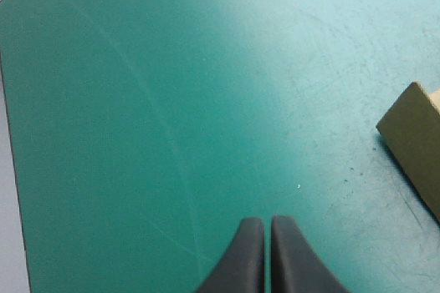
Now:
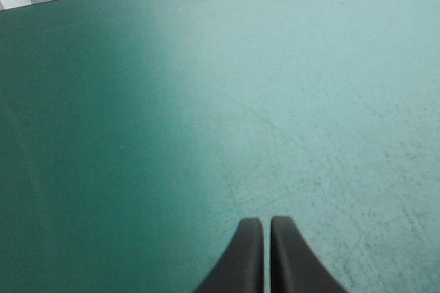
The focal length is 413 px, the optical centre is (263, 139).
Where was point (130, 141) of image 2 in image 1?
[208, 53]
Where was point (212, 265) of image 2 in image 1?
[286, 137]
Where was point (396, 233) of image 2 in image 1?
[432, 95]
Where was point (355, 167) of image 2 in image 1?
[395, 46]
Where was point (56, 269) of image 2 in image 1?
[178, 152]
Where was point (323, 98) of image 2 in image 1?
out of view
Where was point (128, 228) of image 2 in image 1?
[221, 119]
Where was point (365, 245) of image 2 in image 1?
hidden
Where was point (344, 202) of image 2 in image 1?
[386, 77]
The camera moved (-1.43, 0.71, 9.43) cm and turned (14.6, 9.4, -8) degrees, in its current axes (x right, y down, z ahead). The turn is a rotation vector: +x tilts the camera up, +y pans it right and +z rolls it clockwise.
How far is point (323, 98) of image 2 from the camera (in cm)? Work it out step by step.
In image 1: out of view, so can't triangulate
Estimated depth ≈ 42.8 cm
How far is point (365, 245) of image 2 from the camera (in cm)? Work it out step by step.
In image 1: hidden, so can't triangulate
Estimated depth ≈ 34.0 cm
